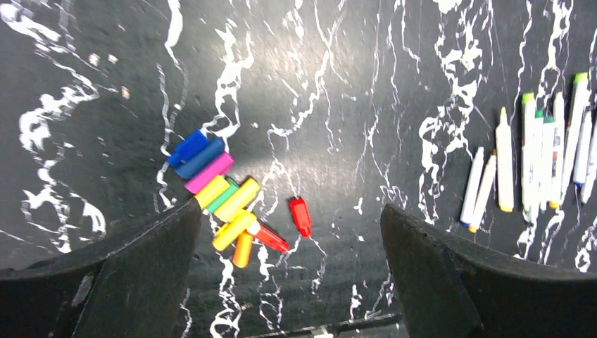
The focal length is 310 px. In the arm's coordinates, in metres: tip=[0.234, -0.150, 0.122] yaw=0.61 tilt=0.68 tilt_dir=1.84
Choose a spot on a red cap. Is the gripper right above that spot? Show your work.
Red cap: pixel (297, 204)
Where the gripper would land: (256, 162)
Gap right in the image ≈ 0.033 m
Gap up in the image ≈ -0.038 m
Image right, in the arm's axes = (cos(yaw), sin(yaw)) = (cos(0.61), sin(0.61)) = (0.820, 0.573)
Image up, in the arm's axes = (-sin(yaw), cos(yaw)) = (-0.573, 0.820)
Move = gap right × image right + gap up × image up = 0.033 × (0.820, 0.573) + (-0.038) × (-0.573, 0.820) = (0.049, -0.012) m
Target = tip + move = (0.234, -0.150) + (0.049, -0.012) = (0.283, -0.162) m
Distance to move = √(0.049² + (-0.012)²) = 0.050 m
Lined up (within 0.02 m)? 0.050 ≥ 0.02, so no
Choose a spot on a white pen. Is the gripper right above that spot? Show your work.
White pen: pixel (477, 161)
Where the gripper would land: (256, 162)
Gap right in the image ≈ 0.223 m
Gap up in the image ≈ -0.009 m
Image right, in the arm's axes = (cos(yaw), sin(yaw)) = (cos(0.61), sin(0.61)) = (0.820, 0.573)
Image up, in the arm's axes = (-sin(yaw), cos(yaw)) = (-0.573, 0.820)
Move = gap right × image right + gap up × image up = 0.223 × (0.820, 0.573) + (-0.009) × (-0.573, 0.820) = (0.188, 0.120) m
Target = tip + move = (0.234, -0.150) + (0.188, 0.120) = (0.422, -0.030) m
Distance to move = √(0.188² + 0.120²) = 0.223 m
Lined up (within 0.02 m)? 0.223 ≥ 0.02, so no
